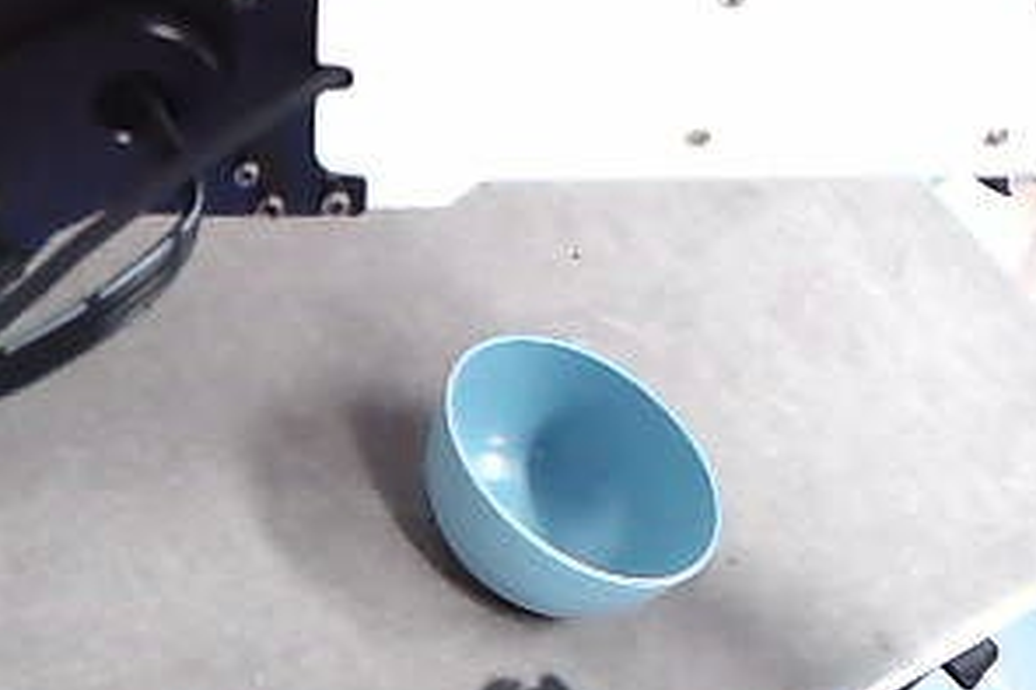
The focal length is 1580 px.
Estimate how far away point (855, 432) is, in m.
0.81
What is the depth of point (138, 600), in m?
0.52
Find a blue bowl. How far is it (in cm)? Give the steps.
Location: (572, 492)
Endpoints: (452, 371), (667, 587)
Apparent size = √((667 − 452)² + (587 − 371)²) = 305 px
Actual size ≈ 11.5 cm
Distance = focal length × actual size ÷ apparent size = 1580 × 11.5 ÷ 305 = 59.6 cm
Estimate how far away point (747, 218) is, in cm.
90.1
